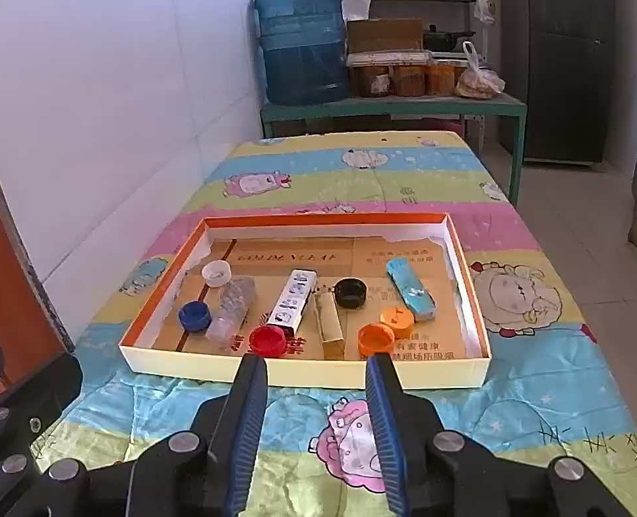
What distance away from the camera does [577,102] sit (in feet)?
5.849

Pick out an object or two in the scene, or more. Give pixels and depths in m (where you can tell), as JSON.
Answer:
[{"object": "white printed box", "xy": [295, 307], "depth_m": 0.365}, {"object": "dark refrigerator", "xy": [554, 30], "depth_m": 1.595}, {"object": "blue water jug", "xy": [302, 43]}, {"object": "blue cap", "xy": [193, 316], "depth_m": 0.377}, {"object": "black cap", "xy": [350, 292], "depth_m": 0.392}, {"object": "clear tube", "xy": [231, 303]}]

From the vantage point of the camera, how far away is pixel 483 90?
1086mm

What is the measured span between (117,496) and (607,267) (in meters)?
1.591

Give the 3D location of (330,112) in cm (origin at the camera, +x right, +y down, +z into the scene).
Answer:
(3.6, -43.2, 114.9)

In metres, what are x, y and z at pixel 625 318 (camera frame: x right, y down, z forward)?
(0.960, 0.187, 0.990)

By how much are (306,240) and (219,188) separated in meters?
0.253

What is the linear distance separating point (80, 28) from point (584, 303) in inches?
54.50

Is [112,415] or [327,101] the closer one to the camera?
[112,415]

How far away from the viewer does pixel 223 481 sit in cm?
7.1

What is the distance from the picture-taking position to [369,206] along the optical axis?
1.821 feet

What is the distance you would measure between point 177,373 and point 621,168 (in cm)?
253.8

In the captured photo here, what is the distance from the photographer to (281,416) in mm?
285

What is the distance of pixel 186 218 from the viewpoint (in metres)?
0.582

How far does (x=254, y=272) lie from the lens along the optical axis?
439 mm

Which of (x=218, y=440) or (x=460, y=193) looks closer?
(x=218, y=440)

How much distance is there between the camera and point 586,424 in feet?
0.779

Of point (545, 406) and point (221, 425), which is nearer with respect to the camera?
point (221, 425)
